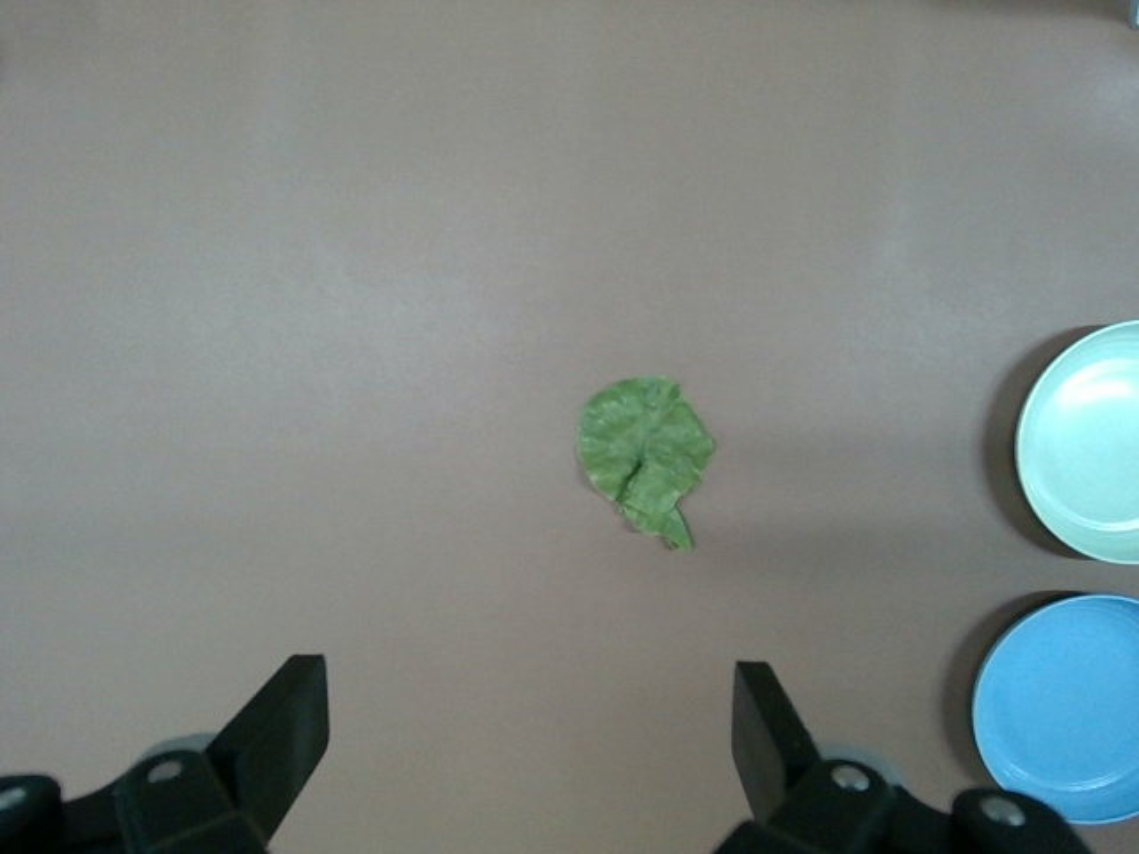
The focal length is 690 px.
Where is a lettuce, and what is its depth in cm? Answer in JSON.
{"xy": [645, 452], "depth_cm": 57.4}
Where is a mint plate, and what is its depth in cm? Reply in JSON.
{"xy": [1088, 442], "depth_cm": 56.7}
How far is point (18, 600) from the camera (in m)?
0.594
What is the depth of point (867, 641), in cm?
59.2
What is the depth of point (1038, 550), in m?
0.585
